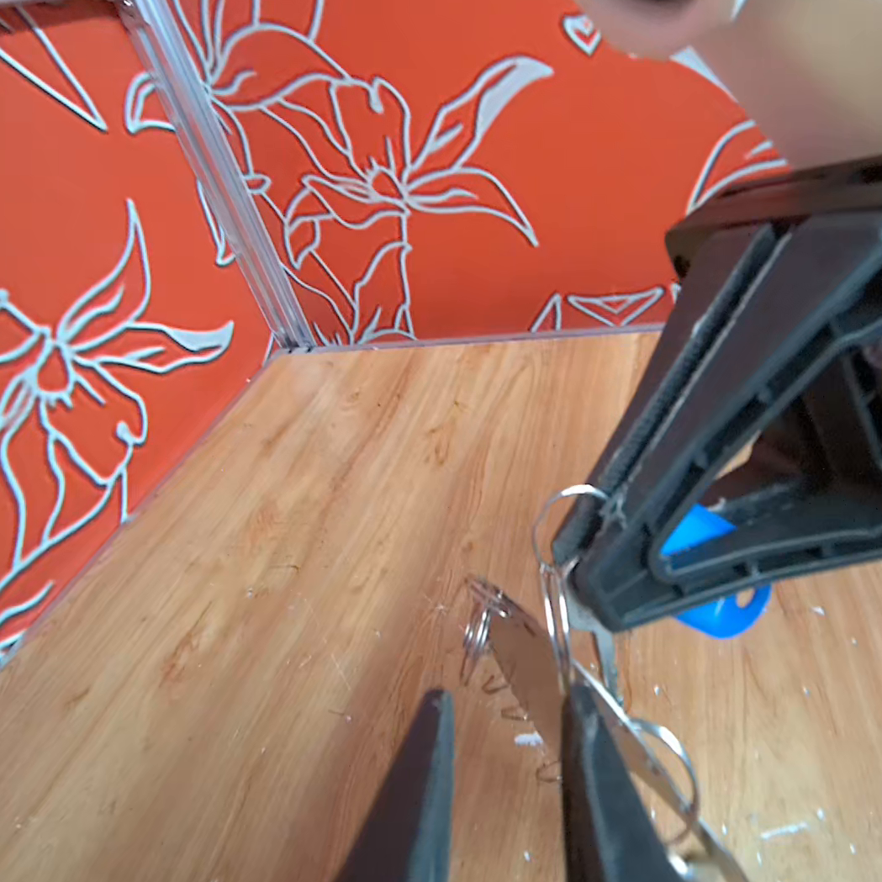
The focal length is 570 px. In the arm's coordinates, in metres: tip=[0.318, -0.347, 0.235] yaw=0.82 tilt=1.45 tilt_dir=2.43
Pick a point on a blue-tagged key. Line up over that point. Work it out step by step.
Blue-tagged key: at (721, 619)
Spot straight below the gripper: below the image
Error right in the image ≈ 0.045 m
Error up in the image ≈ 0.025 m
Image right, in the arm's axes = (cos(yaw), sin(yaw)) = (cos(0.82), sin(0.82)) = (0.682, 0.731)
Image up, in the arm's axes = (-sin(yaw), cos(yaw)) = (-0.731, 0.682)
Move = error right × image right + error up × image up = 0.045 × (0.682, 0.731) + 0.025 × (-0.731, 0.682) = (0.012, 0.050) m
Goal = tip + move = (0.318, -0.347) + (0.012, 0.050) = (0.330, -0.297) m
Distance to move = √(0.012² + 0.050²) = 0.051 m
Lined up already (within 0.02 m)? 0.051 ≥ 0.02, so no
